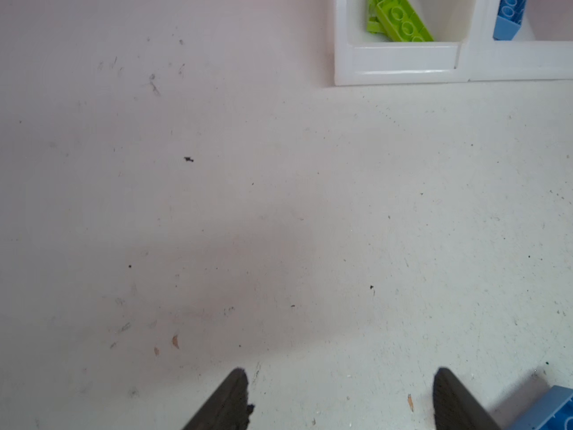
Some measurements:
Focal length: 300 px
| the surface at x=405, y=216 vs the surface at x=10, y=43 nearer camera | The surface at x=405, y=216 |
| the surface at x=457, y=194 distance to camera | 235 millimetres |
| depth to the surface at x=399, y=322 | 208 millimetres |
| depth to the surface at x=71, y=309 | 232 millimetres |
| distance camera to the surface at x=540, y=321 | 197 millimetres |
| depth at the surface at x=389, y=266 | 221 millimetres |
